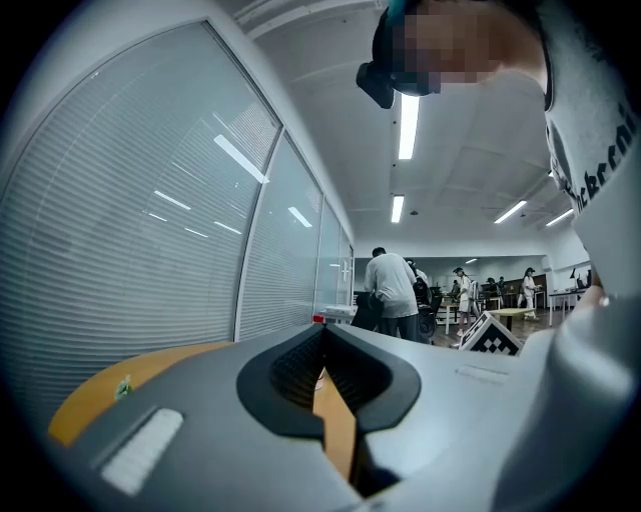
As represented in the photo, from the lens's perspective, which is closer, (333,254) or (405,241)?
(333,254)

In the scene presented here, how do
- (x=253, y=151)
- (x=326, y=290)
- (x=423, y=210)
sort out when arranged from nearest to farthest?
(x=253, y=151) < (x=326, y=290) < (x=423, y=210)

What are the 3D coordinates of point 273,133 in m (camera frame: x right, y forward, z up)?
(-0.374, 0.976, 0.947)

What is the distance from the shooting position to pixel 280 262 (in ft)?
3.712

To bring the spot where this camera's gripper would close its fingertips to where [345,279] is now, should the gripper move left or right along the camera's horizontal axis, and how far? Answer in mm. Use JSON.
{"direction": "right", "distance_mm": 517}

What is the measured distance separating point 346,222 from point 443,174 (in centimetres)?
254.7

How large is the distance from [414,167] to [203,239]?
3.681 meters

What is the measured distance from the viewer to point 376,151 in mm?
2378

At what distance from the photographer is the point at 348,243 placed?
364.7 centimetres

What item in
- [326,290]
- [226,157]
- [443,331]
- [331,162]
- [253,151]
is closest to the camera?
[226,157]

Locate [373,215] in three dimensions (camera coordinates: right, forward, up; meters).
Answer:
(1.612, 4.524, 1.196)

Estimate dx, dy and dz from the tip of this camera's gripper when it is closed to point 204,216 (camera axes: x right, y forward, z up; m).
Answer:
(-0.537, 0.466, 0.222)

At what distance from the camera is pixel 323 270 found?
6.548 ft

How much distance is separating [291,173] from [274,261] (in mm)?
813

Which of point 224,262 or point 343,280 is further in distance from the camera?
point 343,280

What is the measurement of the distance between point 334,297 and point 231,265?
6.498ft

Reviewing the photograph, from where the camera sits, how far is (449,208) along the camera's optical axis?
375.4 centimetres

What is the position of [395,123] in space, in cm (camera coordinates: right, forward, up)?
(116.3, 181.0, 206.5)

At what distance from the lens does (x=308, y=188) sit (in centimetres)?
159.8

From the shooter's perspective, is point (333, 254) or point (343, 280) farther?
point (343, 280)

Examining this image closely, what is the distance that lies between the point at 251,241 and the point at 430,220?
5.131 metres

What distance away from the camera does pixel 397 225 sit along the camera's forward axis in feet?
14.413

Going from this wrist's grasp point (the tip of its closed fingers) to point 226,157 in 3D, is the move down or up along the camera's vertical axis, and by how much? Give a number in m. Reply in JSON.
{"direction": "up", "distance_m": 0.563}

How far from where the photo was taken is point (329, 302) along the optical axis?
2206mm

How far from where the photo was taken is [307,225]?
157.6 cm

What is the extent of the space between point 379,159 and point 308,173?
1813mm

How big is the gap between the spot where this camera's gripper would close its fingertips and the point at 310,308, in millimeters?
1614
